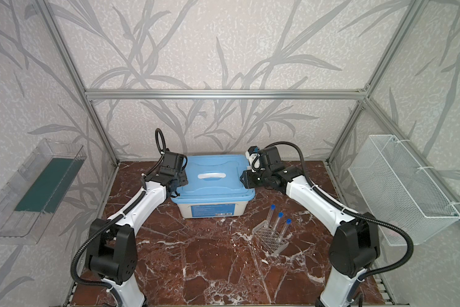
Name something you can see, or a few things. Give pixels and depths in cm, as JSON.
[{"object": "clear acrylic test tube rack", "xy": [272, 243], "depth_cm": 90.7}, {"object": "white wire mesh basket", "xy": [409, 202], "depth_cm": 63.6}]
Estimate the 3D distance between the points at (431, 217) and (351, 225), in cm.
30.2
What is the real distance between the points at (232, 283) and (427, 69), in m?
0.96
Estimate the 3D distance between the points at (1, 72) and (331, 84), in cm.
113.5
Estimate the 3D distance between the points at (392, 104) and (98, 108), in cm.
121.1
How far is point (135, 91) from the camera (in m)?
0.97
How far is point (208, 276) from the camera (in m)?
0.85
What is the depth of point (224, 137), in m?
1.18
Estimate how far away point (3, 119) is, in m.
0.62
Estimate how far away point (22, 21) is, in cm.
67.7
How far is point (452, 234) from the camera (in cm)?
65.3
